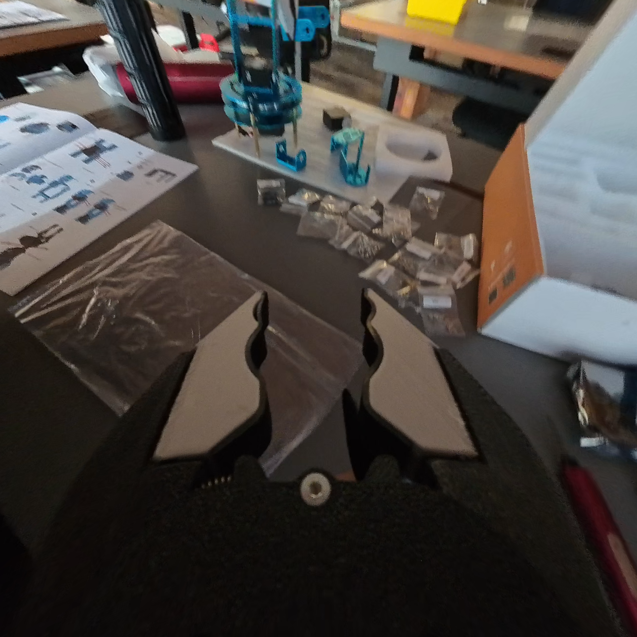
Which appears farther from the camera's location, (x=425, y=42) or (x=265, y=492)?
(x=425, y=42)

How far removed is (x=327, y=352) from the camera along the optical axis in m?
0.256

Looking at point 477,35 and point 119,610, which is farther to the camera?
point 477,35

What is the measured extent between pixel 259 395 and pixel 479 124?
170.0cm

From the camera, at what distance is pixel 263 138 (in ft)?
1.523

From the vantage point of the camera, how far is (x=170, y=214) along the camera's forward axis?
1.158 ft

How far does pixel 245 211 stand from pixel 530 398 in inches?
15.13

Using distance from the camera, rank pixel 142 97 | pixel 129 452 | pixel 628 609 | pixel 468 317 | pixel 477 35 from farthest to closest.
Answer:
pixel 477 35
pixel 142 97
pixel 468 317
pixel 628 609
pixel 129 452

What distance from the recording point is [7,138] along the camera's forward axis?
16.08 inches

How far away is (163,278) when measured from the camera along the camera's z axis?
0.968 feet

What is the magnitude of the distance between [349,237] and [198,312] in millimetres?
202

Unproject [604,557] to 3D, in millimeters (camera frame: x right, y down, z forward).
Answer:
(184, 154, 172)

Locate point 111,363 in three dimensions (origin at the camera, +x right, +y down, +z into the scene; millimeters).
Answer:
(-186, 41, 240)

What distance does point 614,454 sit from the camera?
21.3cm

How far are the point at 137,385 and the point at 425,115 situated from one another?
9.829 feet

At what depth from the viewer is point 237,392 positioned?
76 mm

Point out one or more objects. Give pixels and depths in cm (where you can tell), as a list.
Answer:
- white moulded tray [412, 155]
- flat clear plastic bag [138, 303]
- pale base plate [320, 151]: 44.9 cm
- dark worktop [241, 220]: 35.2 cm
- small black block [333, 117]: 47.4 cm
- blue round turntable assembly [262, 100]: 37.5 cm

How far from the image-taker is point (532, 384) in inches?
9.75
